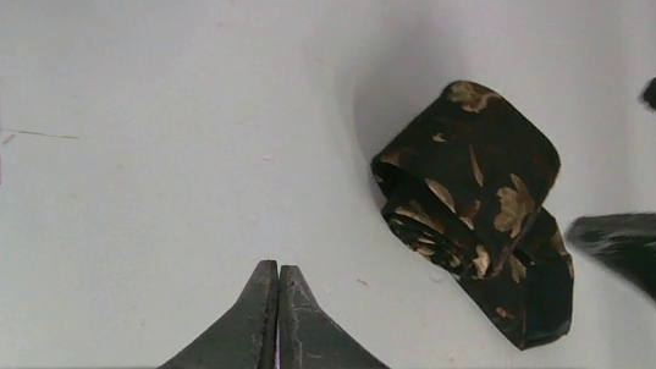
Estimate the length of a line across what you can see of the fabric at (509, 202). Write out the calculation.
Actual span: about 8.2 cm
Edge pixels: (446, 270), (556, 153)
Span in pixels = sqrt((556 - 446)^2 + (270 - 153)^2) = 161 px
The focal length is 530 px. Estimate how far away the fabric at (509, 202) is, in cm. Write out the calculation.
Depth = focal length * actual span / span in pixels = 530 * 8.2 / 161 = 27.0 cm
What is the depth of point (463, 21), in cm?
34.4
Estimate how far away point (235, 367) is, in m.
0.078
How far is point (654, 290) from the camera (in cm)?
17.2
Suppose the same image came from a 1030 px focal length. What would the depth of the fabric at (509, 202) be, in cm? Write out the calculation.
Depth = focal length * actual span / span in pixels = 1030 * 8.2 / 161 = 52.5 cm
